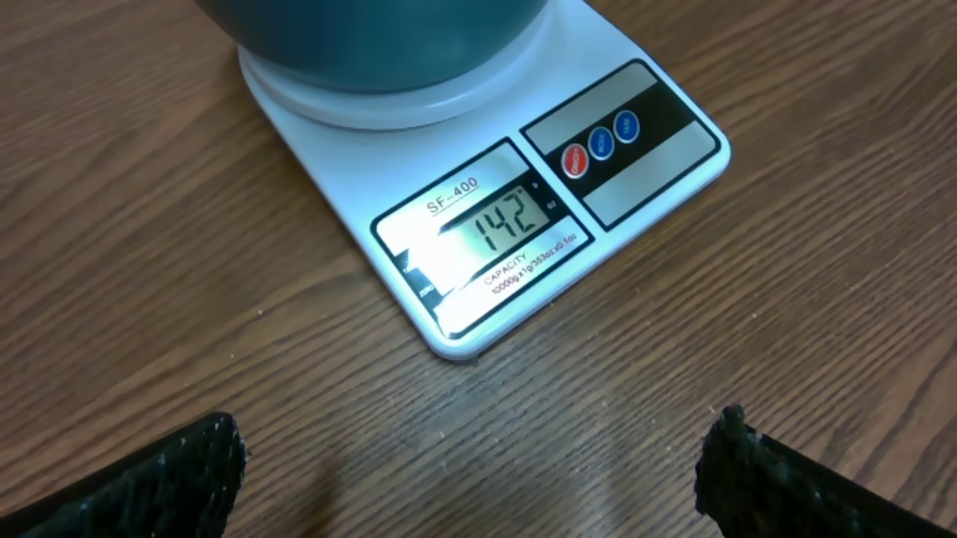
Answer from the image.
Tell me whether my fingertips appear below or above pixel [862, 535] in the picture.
Above.

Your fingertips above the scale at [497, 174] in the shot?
No.

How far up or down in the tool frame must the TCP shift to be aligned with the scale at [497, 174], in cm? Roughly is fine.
Up by 2 centimeters.

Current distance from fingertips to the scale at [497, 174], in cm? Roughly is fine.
Approx. 12 centimeters.

